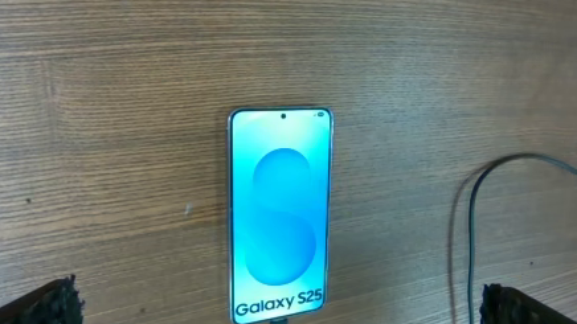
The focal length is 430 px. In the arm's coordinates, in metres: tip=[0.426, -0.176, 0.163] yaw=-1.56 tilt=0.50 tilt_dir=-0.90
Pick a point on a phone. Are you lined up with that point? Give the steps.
Phone: at (281, 138)
Going straight down, the gripper lands at: (169, 166)
Error right in the picture: about 0.068 m
Error up in the picture: about 0.015 m
Picture right, in the arm's axes = (cos(yaw), sin(yaw)) = (cos(-1.56), sin(-1.56)) = (0.011, -1.000)
Picture up, in the arm's axes = (-sin(yaw), cos(yaw)) = (1.000, 0.011)
Move = error right * picture right + error up * picture up = 0.068 * (0.011, -1.000) + 0.015 * (1.000, 0.011) = (0.016, -0.068) m
New position = tip + move = (0.426, -0.176) + (0.016, -0.068) = (0.442, -0.244) m
Length of the move = sqrt(0.016^2 + (-0.068)^2) = 0.070 m
Lined up (within 0.02 m)? 0.070 >= 0.02, so no
